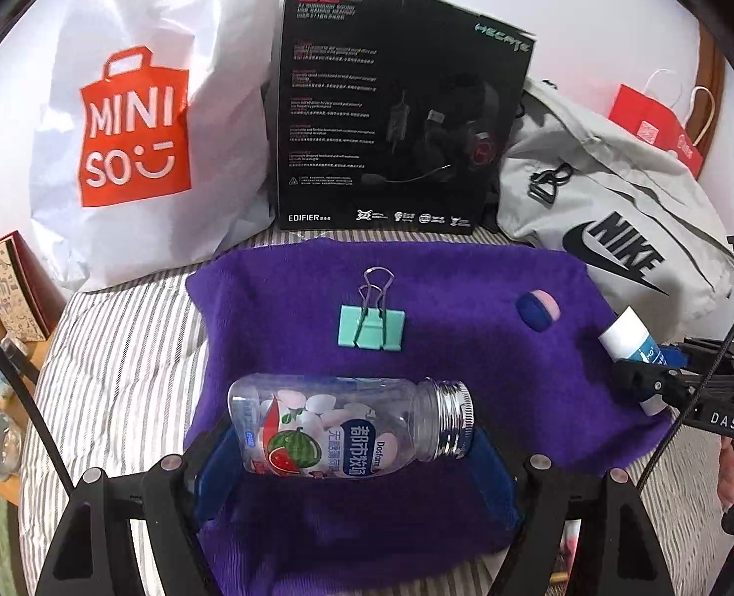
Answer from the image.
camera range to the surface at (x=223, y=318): 6.5 in.
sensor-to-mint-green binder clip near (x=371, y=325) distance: 7.7 in.
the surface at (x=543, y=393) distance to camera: 7.6 in.
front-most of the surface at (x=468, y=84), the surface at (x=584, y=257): The surface at (x=468, y=84).
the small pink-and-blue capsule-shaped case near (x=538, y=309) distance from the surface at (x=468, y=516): 6.8 in.
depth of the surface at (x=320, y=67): 7.0 in.
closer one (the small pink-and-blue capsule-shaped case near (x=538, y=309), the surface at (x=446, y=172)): The small pink-and-blue capsule-shaped case near (x=538, y=309).
